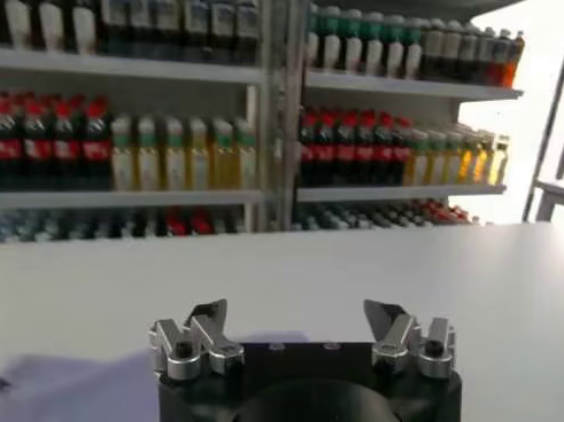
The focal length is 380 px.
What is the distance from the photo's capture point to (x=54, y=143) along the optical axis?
984 mm

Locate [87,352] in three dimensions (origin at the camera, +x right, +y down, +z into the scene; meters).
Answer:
(-0.181, 0.132, 0.344)

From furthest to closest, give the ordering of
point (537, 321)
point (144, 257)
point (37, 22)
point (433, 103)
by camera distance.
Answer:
point (433, 103) → point (37, 22) → point (144, 257) → point (537, 321)

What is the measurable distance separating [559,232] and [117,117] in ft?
3.866

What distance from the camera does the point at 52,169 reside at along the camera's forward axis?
1005 millimetres

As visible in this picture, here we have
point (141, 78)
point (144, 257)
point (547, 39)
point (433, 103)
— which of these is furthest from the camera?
point (547, 39)

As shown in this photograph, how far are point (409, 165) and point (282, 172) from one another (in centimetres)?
52.6

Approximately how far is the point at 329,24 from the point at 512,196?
5.592ft

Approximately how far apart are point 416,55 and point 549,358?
1.096 meters

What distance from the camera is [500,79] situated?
1.386 metres

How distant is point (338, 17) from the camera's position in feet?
3.800

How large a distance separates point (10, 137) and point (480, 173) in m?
1.520

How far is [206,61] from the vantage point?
108.0 centimetres

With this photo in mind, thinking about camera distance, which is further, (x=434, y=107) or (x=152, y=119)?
(x=434, y=107)

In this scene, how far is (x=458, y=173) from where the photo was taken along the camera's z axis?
55.43 inches

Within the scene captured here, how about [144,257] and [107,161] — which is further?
[107,161]

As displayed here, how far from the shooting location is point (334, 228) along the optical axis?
133.8cm

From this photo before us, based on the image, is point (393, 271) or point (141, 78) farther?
point (141, 78)

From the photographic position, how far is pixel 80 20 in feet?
3.105

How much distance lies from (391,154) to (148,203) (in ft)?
2.640

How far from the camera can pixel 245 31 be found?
108.5cm

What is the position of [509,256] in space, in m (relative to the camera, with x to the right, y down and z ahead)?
(0.386, 0.077, 0.647)

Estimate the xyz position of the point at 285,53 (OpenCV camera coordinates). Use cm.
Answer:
(0.9, -41.3, 99.8)
